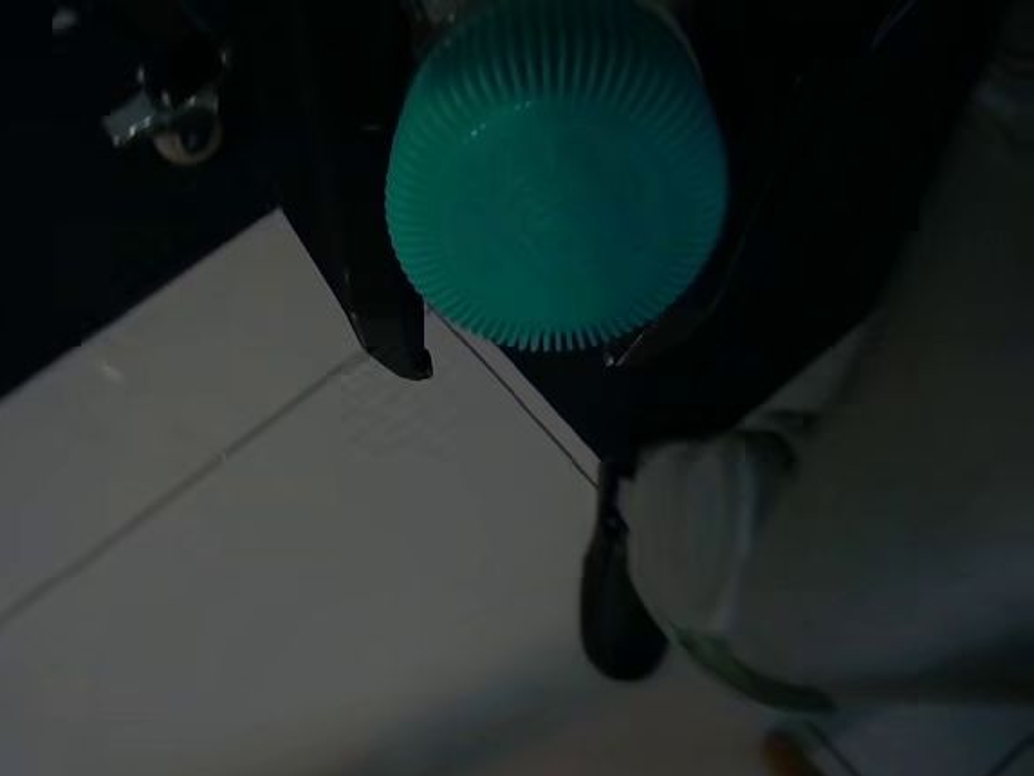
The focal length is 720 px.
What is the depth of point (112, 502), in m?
0.684
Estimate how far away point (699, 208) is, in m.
0.065
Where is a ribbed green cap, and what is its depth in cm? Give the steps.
Location: (554, 174)
Edges: (387, 175), (728, 175)
Apparent size = 728 - 387 = 341 px
Actual size: about 3.1 cm
Distance = focal length * actual size / apparent size = 720 * 3.1 / 341 = 6.5 cm
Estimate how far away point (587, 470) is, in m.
0.644
